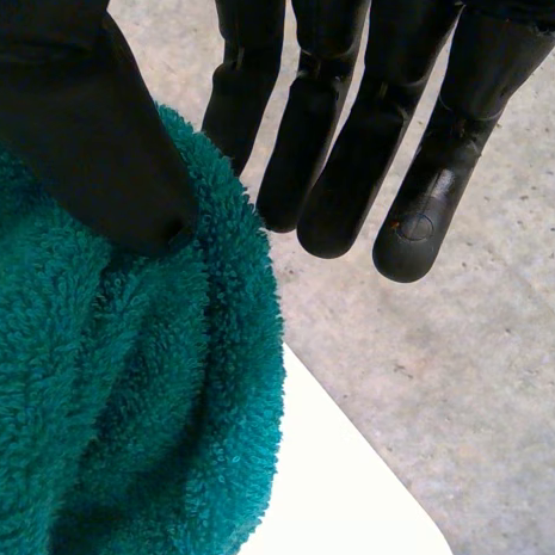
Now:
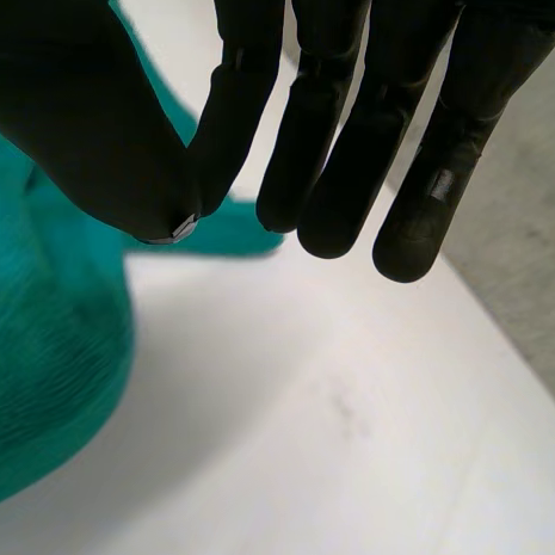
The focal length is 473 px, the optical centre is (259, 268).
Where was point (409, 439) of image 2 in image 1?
out of view
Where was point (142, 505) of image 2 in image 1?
out of view
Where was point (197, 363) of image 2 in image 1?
out of view
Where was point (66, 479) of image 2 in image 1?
out of view
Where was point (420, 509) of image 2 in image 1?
out of view
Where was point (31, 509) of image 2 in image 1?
out of view
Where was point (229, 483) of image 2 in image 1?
out of view
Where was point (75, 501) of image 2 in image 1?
out of view
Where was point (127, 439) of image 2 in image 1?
out of view
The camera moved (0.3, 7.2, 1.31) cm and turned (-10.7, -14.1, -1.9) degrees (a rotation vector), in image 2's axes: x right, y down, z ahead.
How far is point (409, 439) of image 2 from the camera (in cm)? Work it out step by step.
Match in image 1: out of view, so can't triangulate
Estimated depth ≈ 36.5 cm
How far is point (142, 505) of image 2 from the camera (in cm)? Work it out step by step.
Match in image 1: out of view, so can't triangulate
Estimated depth ≈ 21.5 cm
